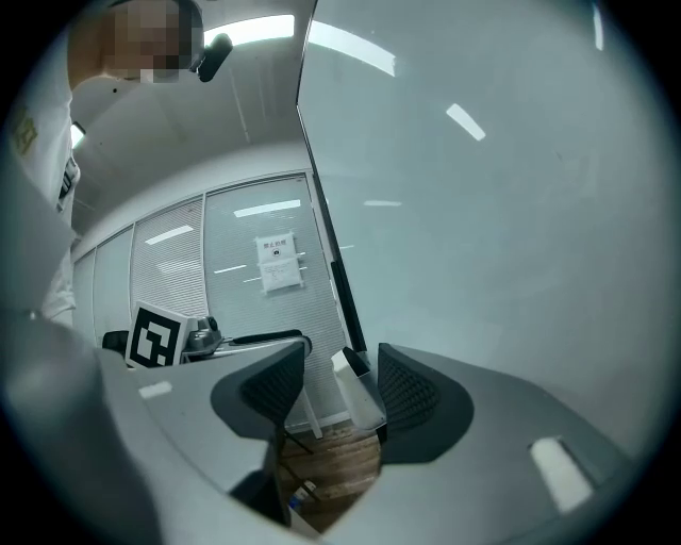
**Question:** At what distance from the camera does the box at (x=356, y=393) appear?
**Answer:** Approximately 17.8cm.

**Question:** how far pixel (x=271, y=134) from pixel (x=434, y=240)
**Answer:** Approximately 226.7cm.

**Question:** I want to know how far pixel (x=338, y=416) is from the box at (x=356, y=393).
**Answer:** Approximately 142.9cm.

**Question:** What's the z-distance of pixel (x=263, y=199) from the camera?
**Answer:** Approximately 133.7cm.

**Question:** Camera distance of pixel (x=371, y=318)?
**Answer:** Approximately 22.9cm.

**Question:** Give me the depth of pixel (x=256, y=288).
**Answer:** Approximately 118.7cm.

